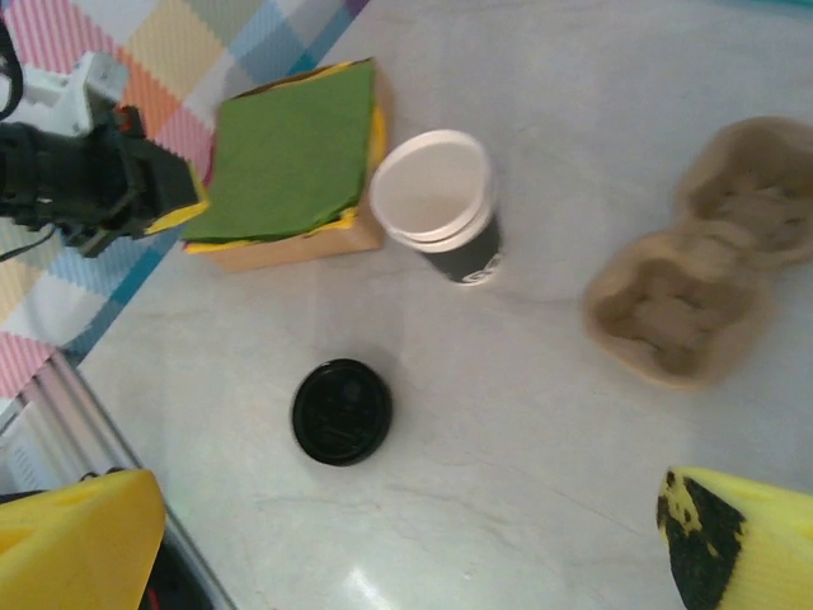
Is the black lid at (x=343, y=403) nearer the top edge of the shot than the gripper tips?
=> Yes.
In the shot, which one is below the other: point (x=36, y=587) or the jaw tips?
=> Point (x=36, y=587).
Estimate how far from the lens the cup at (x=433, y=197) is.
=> 38.2 cm.
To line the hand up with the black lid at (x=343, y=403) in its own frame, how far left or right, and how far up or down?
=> Left: 5.4 cm, down: 20.2 cm.
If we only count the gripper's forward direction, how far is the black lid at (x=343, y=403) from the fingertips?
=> 29.4 cm.
